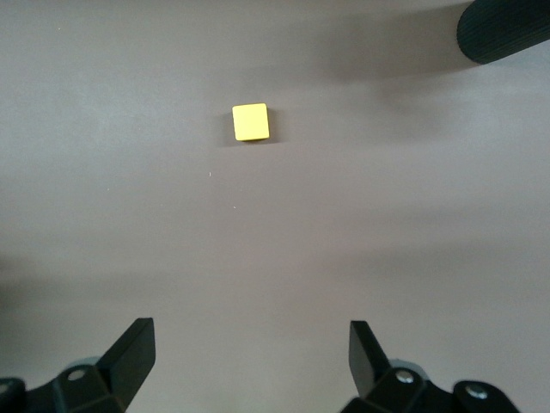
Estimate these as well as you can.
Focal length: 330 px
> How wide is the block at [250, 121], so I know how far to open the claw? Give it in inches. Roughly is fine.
2 inches
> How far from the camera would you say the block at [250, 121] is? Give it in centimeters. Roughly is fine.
49 centimeters
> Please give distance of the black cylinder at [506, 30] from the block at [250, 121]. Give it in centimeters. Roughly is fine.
34 centimeters
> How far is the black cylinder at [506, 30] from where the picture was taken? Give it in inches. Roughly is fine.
16 inches
